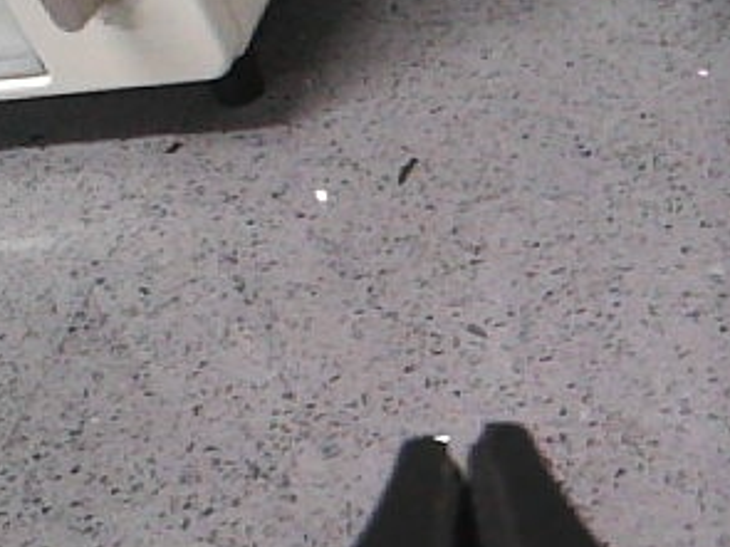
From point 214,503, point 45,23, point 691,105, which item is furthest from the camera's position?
point 45,23

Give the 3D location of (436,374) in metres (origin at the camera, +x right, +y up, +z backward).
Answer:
(0.018, -0.025, -0.305)

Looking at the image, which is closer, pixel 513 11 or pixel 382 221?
pixel 382 221

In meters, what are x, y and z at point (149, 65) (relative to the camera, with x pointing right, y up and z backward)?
(-0.068, 0.066, -0.387)

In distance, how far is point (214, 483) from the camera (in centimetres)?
30.3

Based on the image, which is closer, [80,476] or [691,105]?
[80,476]

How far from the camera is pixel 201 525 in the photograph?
29.5 centimetres

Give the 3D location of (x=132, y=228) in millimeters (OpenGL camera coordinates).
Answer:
(-72, 14, -386)

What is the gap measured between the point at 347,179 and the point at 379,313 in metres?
0.061

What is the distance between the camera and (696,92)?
0.353 metres

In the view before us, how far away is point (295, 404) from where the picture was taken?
312 mm

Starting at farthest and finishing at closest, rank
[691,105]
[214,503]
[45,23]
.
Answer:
[45,23]
[691,105]
[214,503]

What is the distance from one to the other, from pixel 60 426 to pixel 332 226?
9.2cm

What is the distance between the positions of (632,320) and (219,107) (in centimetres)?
18.4

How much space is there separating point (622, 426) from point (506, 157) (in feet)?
0.354

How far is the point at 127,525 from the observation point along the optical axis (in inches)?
11.87

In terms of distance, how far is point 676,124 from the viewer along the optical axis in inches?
13.57

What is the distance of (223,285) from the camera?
353 mm

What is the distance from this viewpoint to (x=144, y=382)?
0.335 metres

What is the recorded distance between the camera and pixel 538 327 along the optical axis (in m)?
0.305

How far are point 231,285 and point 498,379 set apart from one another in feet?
0.303

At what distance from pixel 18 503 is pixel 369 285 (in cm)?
10.4

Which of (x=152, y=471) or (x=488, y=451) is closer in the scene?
(x=488, y=451)
